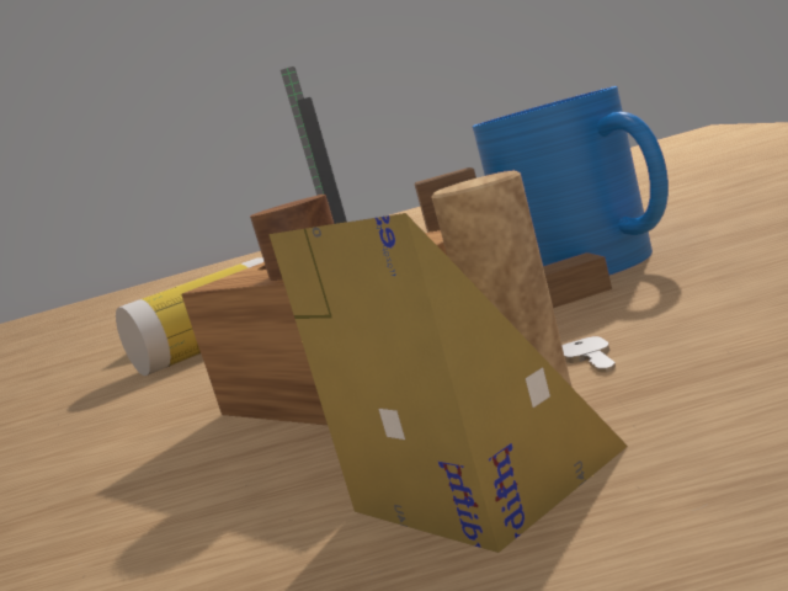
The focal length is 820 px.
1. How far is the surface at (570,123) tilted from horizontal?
~90°
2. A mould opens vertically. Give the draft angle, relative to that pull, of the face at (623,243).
~0°
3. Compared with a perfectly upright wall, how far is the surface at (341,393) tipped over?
~0°
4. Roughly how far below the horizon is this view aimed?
~11°
